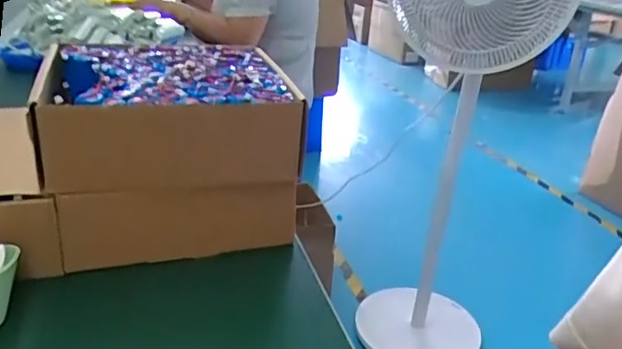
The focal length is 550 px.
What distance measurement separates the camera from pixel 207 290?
492 mm

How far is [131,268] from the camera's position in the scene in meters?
0.461

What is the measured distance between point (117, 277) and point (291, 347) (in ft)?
0.600

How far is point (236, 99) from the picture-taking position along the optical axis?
17.60 inches

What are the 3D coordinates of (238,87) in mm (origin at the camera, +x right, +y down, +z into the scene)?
(-61, -74, 468)

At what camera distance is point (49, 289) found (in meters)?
0.433

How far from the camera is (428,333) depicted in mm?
1520

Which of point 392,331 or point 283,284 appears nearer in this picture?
point 283,284

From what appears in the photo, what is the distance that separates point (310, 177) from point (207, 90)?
2397 millimetres

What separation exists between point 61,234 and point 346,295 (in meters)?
1.355

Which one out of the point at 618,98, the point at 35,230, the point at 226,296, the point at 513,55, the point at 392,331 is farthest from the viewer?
the point at 618,98

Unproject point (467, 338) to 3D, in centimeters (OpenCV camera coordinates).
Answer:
(43.8, 45.8, 154.3)

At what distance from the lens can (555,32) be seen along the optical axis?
1.022 metres

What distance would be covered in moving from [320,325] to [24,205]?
29.0cm

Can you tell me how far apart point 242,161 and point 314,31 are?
226.0 cm

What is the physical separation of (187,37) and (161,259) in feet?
3.466

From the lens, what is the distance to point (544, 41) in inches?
40.69

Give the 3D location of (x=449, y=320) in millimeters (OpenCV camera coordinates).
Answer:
(395, 415, 1574)

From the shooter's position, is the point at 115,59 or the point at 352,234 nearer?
the point at 115,59

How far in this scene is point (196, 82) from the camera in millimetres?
471

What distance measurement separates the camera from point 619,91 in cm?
218.2

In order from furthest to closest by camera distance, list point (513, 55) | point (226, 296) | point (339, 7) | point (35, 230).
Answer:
point (339, 7) → point (513, 55) → point (226, 296) → point (35, 230)

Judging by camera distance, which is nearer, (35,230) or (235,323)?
(35,230)
